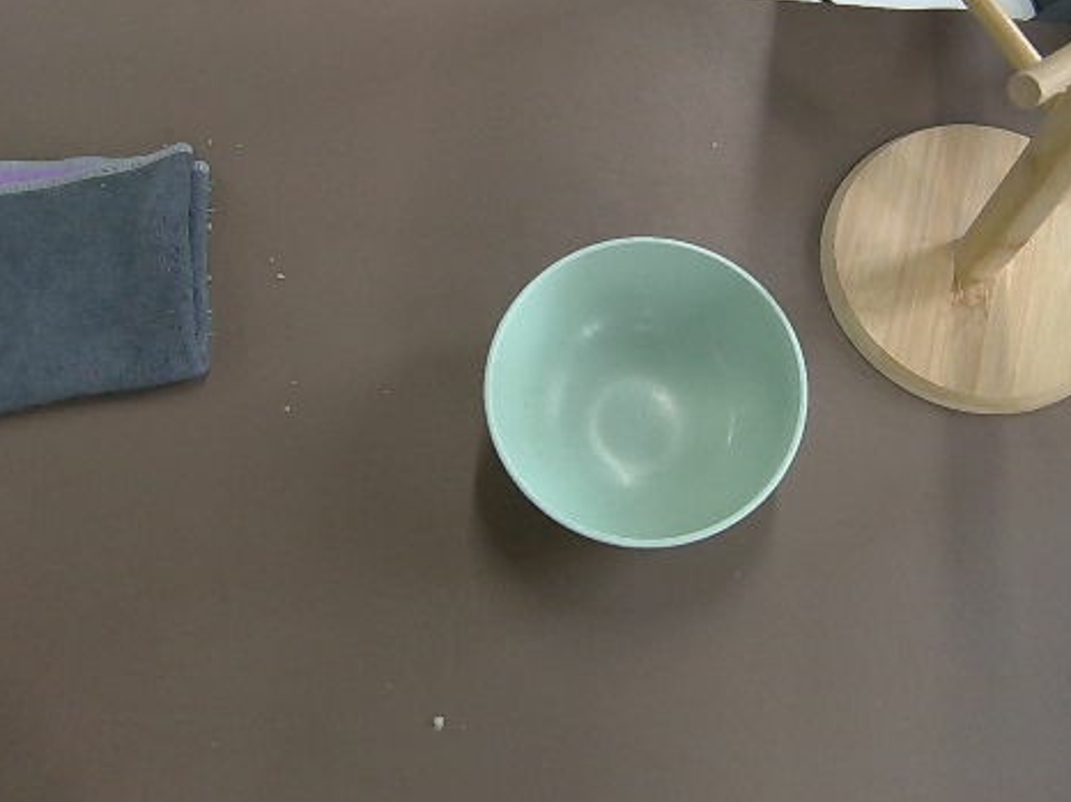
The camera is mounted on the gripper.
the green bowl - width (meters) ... 0.132
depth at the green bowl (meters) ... 0.487
